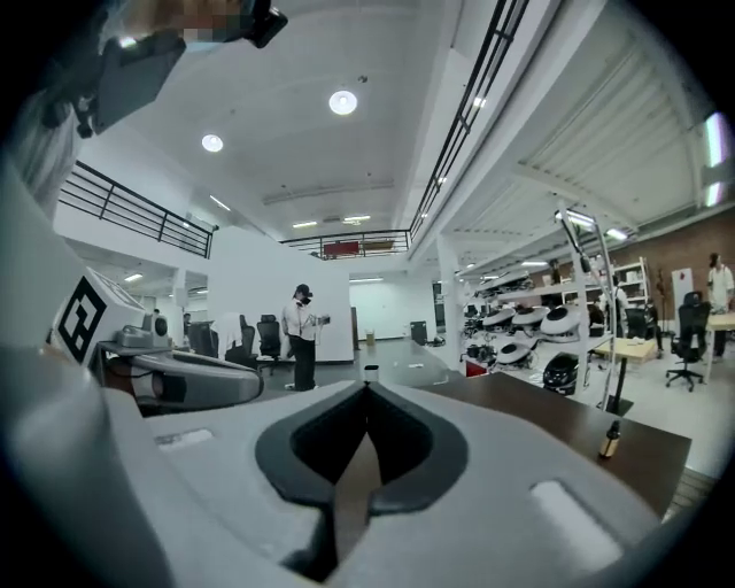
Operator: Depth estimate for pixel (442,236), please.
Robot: Around 276.0 centimeters.
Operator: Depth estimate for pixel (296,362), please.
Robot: Around 220.9 centimeters.
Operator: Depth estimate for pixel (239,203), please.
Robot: Around 487.3 centimeters.
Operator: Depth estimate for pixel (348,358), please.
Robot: Around 357.3 centimeters.
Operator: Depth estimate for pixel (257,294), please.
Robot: Around 354.8 centimeters.
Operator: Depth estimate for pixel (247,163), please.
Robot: Around 393.2 centimeters.
